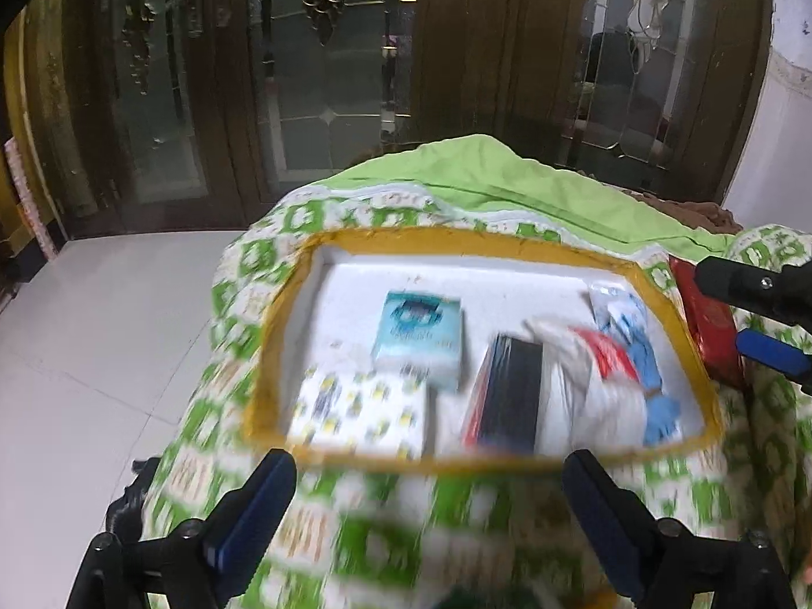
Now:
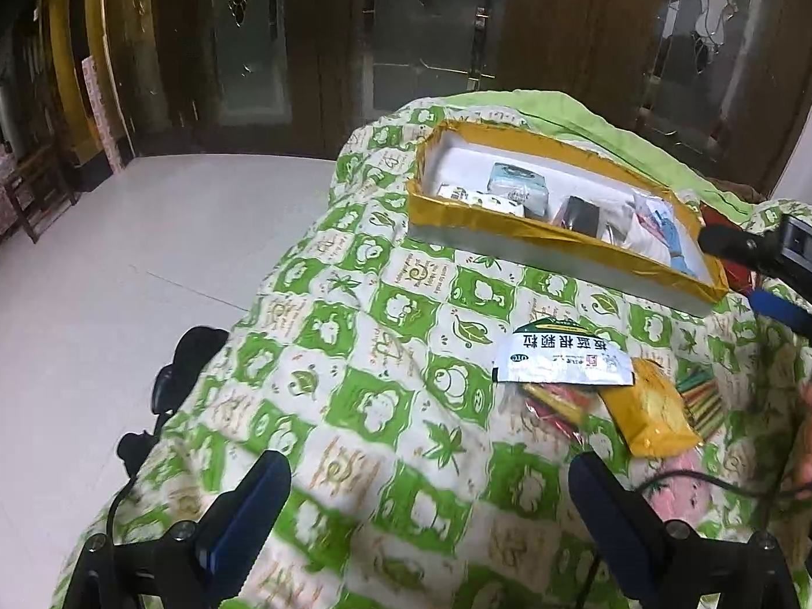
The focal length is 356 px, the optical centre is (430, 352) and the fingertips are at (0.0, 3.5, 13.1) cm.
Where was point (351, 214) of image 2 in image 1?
[210, 419]
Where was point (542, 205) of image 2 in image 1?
[452, 377]
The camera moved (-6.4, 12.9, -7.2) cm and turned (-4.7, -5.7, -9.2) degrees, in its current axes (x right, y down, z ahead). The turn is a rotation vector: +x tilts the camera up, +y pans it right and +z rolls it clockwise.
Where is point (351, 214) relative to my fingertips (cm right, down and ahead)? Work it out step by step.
In image 1: (210, 419)
Lens distortion: too large to triangulate
Estimated depth ≈ 30.0 cm
Right of the camera ≈ -7.1 cm
Down from the camera ≈ -12.5 cm
From the fingertips = (right, down, depth) - fingertips = (-7.1, -12.5, 30.0) - (0.0, 3.5, 13.1) = (-7.1, -16.0, 16.9) cm
Would closing now pinch that exact spot? no
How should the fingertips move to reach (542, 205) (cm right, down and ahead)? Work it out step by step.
In image 1: (452, 377)
Lens distortion: too large to triangulate
Estimated depth ≈ 28.0 cm
Right of the camera ≈ 9.7 cm
Down from the camera ≈ -12.8 cm
From the fingertips = (right, down, depth) - fingertips = (9.7, -12.8, 28.0) - (0.0, 3.5, 13.1) = (9.7, -16.3, 14.9) cm
Would closing now pinch that exact spot? no
